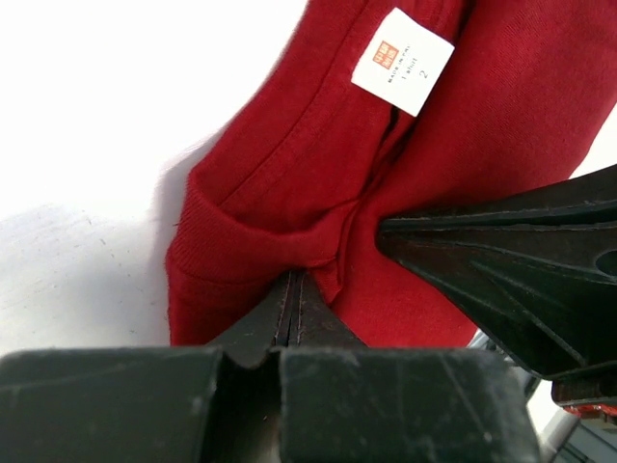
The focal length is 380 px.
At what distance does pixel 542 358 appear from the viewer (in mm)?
132

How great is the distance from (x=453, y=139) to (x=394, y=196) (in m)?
0.029

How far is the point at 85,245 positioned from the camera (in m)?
0.093

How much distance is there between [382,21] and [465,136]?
0.164 ft

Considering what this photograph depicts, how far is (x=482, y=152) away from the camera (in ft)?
0.457

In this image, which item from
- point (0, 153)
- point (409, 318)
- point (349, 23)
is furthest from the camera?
point (409, 318)

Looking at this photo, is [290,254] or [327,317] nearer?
[327,317]

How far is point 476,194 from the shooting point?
0.148 m

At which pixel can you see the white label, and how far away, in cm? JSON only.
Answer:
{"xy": [402, 61], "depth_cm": 12.1}

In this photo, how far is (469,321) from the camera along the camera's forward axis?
0.176 meters

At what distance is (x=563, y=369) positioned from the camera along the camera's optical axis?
0.422 feet

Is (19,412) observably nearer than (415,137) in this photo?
Yes

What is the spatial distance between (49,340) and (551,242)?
0.142 m

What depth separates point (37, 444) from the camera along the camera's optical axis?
2.9cm

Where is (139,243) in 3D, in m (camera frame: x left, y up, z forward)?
(0.047, -0.002, 0.102)

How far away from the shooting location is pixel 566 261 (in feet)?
0.344

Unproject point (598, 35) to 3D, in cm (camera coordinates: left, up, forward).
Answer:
(-10.4, 7.3, 13.5)
